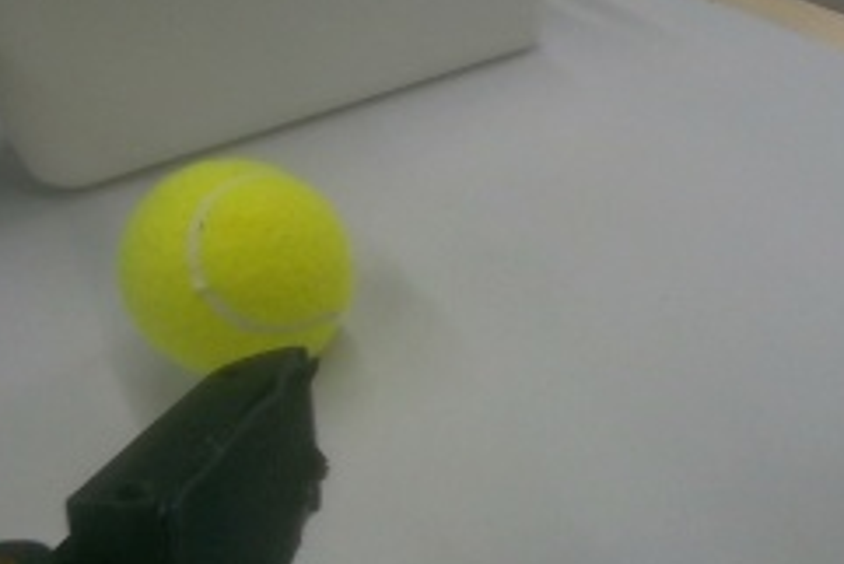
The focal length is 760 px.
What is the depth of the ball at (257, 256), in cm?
20.7
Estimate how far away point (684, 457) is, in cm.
22.4
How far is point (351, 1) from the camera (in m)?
0.341
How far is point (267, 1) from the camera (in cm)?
31.9
